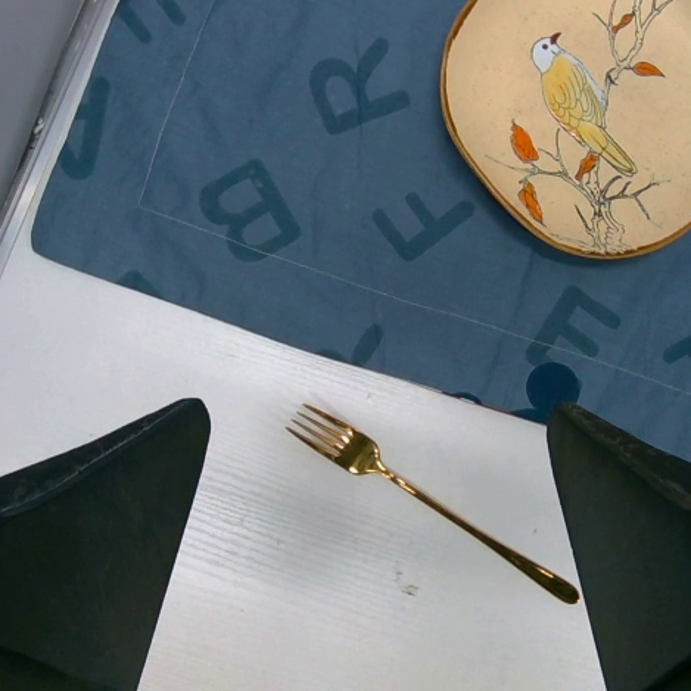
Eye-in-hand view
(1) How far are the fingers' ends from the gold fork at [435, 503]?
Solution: 0.217 m.
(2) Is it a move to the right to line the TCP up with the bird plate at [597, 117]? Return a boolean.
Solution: True
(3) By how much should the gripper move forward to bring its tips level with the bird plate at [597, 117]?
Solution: 0.265 m.
